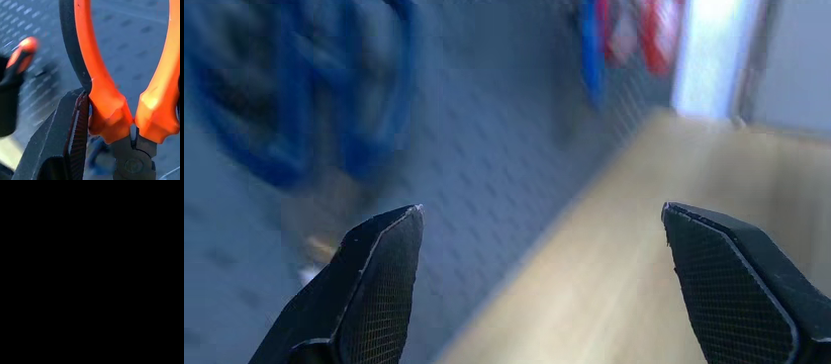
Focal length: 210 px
[request] Where along the depth axis is the handles @ 104,112, counting from the camera? Give it in metres. A rough figure will do.
[reply] 0.09
[request] How far away from the viewer does the point at 72,97 sit? Give it in metres. A rough figure will do.
[reply] 0.08
[request] Where along the depth axis is the point at 53,66, counting from the camera? Give it in metres. A rough figure will do.
[reply] 0.35
[request] What's the 3D distance the point at 6,79 to the handles @ 104,112? Give it in metres. A rough figure will do.
[reply] 0.24
[request] The point at 59,172 or the point at 91,103, which one's closer?
[reply] point at 59,172
[request] Tell me how far into the scene the point at 55,38 sits, measured from the camera. Give it in metres. A rough figure will do.
[reply] 0.33
[request] Tell me the distance from the camera to the point at 6,79. Give it in metres. A rough figure will do.
[reply] 0.30
